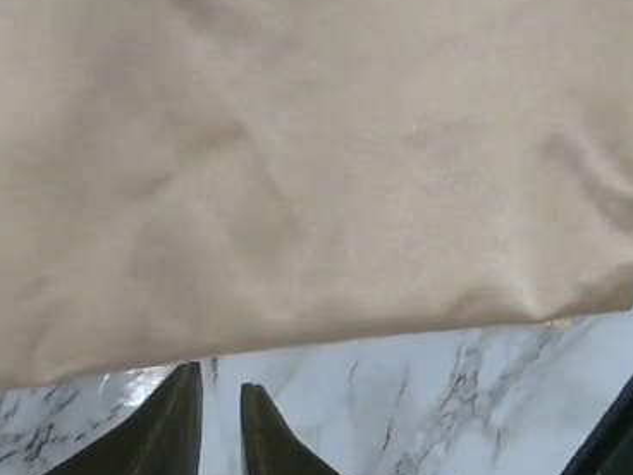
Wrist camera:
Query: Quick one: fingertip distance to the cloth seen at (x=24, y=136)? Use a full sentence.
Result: From the end effector fingertips to the cloth it is 82 mm.
